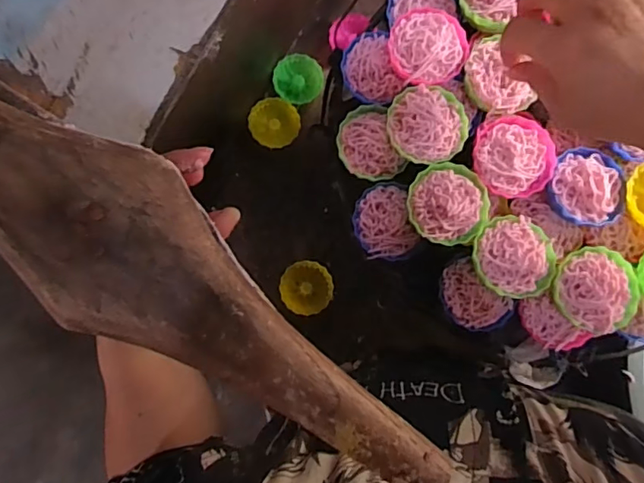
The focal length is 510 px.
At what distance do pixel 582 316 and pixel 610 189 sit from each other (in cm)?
10.0

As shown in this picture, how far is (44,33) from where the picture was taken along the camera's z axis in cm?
39.4

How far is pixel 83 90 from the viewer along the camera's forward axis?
1.268 ft

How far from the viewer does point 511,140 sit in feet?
1.260

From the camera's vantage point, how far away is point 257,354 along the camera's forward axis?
187 millimetres

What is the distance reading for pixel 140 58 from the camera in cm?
39.4

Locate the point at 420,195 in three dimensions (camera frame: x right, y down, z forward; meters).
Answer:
(0.072, -0.034, 0.374)

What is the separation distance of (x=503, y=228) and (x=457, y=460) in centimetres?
16.7

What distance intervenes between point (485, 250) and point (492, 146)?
7.9 cm

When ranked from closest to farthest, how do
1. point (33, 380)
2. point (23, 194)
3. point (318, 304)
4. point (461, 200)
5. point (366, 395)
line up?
point (23, 194) → point (366, 395) → point (461, 200) → point (318, 304) → point (33, 380)

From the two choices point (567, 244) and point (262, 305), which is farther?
point (567, 244)

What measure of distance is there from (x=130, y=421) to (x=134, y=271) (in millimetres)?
212

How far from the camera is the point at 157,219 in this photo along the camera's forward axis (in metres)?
0.182

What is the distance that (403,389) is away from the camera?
0.365 meters

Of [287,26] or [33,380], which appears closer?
[287,26]

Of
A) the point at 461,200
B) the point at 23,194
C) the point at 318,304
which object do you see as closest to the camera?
the point at 23,194

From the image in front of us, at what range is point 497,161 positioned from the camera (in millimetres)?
383

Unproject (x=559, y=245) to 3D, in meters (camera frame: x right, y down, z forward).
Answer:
(0.188, 0.003, 0.405)

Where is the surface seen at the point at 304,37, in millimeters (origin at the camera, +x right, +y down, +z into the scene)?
(-23, -264, 659)

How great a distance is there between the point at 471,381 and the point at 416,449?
20.6 centimetres

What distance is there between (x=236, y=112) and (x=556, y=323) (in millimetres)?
395

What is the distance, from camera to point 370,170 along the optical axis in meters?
0.401
